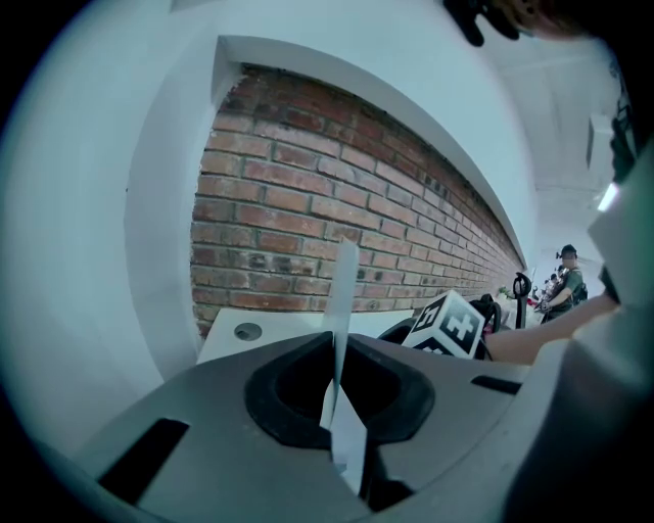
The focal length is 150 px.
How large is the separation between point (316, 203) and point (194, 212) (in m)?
0.320

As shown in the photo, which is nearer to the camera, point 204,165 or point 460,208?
point 204,165

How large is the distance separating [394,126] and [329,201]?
376mm

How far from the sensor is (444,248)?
2.115 feet

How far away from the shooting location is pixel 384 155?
43.1cm

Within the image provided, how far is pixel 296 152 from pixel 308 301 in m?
0.432

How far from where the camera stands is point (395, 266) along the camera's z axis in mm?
558

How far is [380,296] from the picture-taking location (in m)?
0.571

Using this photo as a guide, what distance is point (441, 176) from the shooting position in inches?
20.98

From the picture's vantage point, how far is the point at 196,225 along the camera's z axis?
0.315 meters

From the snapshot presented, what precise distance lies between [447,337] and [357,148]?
496mm

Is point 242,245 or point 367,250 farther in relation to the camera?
point 367,250

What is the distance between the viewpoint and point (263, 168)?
0.337 metres

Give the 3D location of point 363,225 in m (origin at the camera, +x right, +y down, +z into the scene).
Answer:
(0.104, -0.109, 0.469)

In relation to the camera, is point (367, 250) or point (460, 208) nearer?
point (367, 250)

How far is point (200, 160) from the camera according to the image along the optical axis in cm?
27.7

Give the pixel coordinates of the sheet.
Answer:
[340, 297]

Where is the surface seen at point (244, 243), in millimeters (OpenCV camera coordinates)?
(-220, -43, 369)
